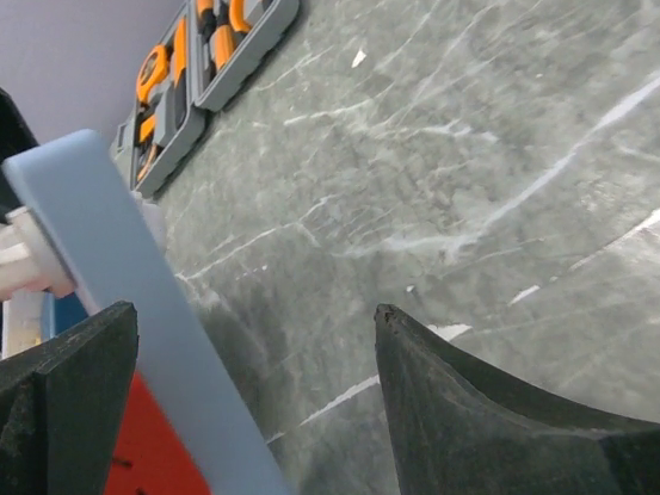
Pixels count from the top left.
I want to know how far the surface at (104, 87) is from the camera.
1. 108.9 cm
2. 40.0 cm
3. 66.0 cm
4. 179.7 cm
Answer: 3
From this vantage point, how far off is the surface at (597, 178)?
1. 3.8 cm
2. 8.4 cm
3. 18.3 cm
4. 39.8 cm
Answer: 3
Which one is more distant from the lens: the surface at (298, 192) or the surface at (127, 92)?
1. the surface at (298, 192)
2. the surface at (127, 92)
Answer: 2
If I'm looking through this camera, how far away is the surface at (241, 106)?
1. 40.9 cm
2. 68.1 cm
Answer: 1
I want to know how far the surface at (134, 87) is from the camera.
1. 66.9 cm
2. 124.2 cm
Answer: 1
